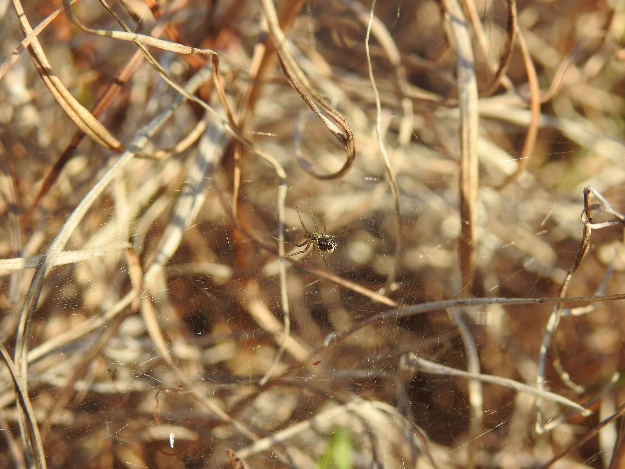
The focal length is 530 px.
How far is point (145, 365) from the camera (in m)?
0.097
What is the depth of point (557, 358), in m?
0.110
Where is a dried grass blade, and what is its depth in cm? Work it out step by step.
Pixel: (80, 214)
Opposite edges: (15, 361), (202, 69)
Size in pixels = √((202 − 15)² + (361 − 69)²) = 347 px
Physical size ≈ 6.2 cm
Distance = focal length × physical size / size in pixels = 530 × 6.2 / 347 = 9.5 cm
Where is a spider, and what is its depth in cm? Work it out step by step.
Pixel: (315, 239)
Opposite edges: (272, 236), (337, 244)
Size in pixels = √((337 − 272)² + (244 − 236)²) = 65 px
Physical size ≈ 1.3 cm
Distance = focal length × physical size / size in pixels = 530 × 1.3 / 65 = 10.6 cm
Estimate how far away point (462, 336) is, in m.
0.103
